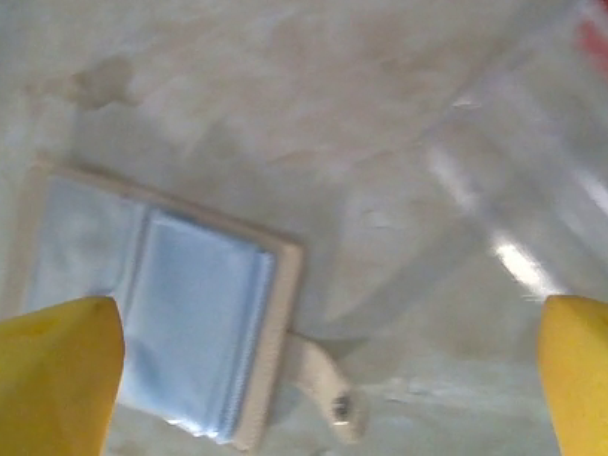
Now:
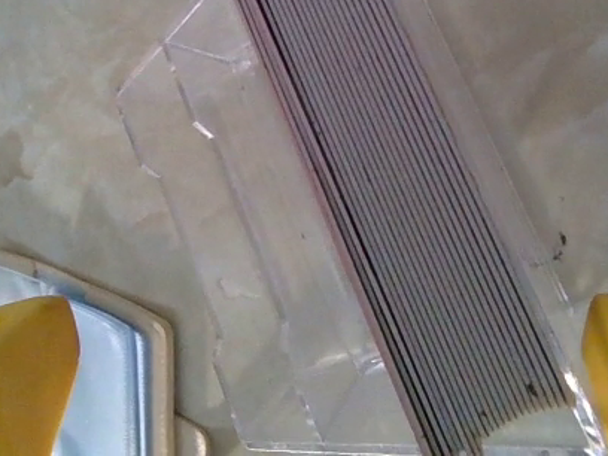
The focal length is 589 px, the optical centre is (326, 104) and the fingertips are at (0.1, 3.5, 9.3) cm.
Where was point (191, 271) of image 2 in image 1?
[332, 204]
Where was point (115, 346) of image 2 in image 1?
[231, 265]
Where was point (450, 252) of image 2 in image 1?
out of view
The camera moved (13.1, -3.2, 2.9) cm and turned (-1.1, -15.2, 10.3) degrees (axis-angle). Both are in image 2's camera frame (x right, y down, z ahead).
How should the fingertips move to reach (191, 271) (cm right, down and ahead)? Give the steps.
In image 1: (332, 204)
Lens distortion: small
With the camera's turn undone = (332, 204) rotated by (1.1, 15.2, -10.3) degrees = (509, 179)
Disparity in x = 509 - 191 = 318 px
Pixels from centre = 509 - 326 = 183 px
Depth = (focal length * move right - pixels from centre * move ahead) / disparity = (589 * 13.1 - 183 * 2.9) / 318 = (7715.9 - 530.7) / 318 = 7185.2 / 318 = 22.6 cm
Right of the camera = (x - centre x) * depth / focal length = (191 - 326) * 22.6 / 589 = -5.2 cm
Down from the camera = (y - centre y) * depth / focal length = (271 - 104) * 22.6 / 589 = 6.4 cm
Offset = (right, down, depth) - fingertips = (-5.2, 6.4, 22.6) - (0.1, 3.5, 9.3) = (-5.3, 2.9, 13.3) cm
If I closed now, would that point be between the fingertips? no
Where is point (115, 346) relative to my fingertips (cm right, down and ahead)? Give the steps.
In image 1: (231, 265)
Lens distortion: small
With the camera's turn undone = (231, 265) rotated by (1.1, 15.2, -10.3) degrees = (417, 253)
Disparity in x = 417 - 115 = 302 px
Pixels from centre = 417 - 326 = 91 px
Depth = (focal length * move right - pixels from centre * move ahead) / disparity = (589 * 13.1 - 91 * 2.9) / 302 = (7715.9 - 263.9) / 302 = 7452 / 302 = 24.7 cm
Right of the camera ~ -9.0 cm
Down from the camera ~ 10.3 cm
Offset = (right, down, depth) - fingertips = (-9.0, 10.3, 24.7) - (0.1, 3.5, 9.3) = (-9.1, 6.8, 15.4) cm
If I closed now, would that point be between the fingertips? no
